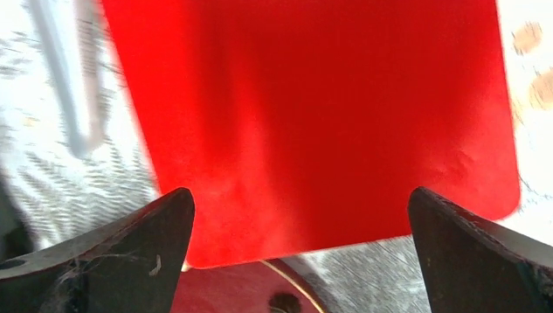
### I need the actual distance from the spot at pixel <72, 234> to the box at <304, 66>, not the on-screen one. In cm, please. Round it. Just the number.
27

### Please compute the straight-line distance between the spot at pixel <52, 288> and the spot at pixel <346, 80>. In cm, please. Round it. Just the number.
16

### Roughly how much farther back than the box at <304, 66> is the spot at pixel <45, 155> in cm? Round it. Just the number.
13

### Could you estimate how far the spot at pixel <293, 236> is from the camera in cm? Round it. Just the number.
22

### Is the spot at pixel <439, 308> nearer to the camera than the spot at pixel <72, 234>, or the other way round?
spot at pixel <439, 308>

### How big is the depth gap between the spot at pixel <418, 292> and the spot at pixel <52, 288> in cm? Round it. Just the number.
23

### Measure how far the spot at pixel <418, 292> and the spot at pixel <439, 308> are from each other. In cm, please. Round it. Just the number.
21

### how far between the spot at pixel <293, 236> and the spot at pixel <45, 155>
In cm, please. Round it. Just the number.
23

